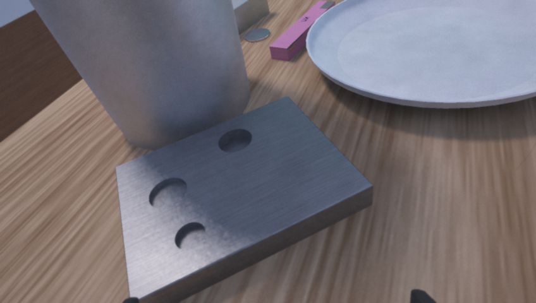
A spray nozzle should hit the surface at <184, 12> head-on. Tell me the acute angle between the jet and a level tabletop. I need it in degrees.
2°

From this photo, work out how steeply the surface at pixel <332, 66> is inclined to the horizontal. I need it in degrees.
23°

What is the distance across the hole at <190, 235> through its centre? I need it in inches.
0.5 inches

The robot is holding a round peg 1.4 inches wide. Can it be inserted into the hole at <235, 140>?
no

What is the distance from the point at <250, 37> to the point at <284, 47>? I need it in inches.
2.2 inches

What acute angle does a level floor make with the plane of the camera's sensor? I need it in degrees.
47°

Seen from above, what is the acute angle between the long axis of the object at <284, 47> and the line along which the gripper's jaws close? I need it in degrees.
57°

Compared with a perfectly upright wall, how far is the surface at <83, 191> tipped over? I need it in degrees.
90°

